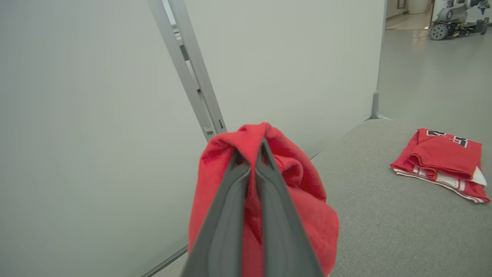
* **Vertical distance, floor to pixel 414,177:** 0.0 in
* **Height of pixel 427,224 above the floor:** 0.0 in
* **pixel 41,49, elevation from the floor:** 17.3 in
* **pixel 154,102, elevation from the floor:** 10.0 in
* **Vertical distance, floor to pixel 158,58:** 14.1 in
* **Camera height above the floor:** 14.7 in
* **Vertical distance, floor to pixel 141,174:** 2.8 in
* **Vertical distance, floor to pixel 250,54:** 11.7 in
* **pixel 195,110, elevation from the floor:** 7.5 in
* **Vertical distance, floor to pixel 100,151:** 7.4 in
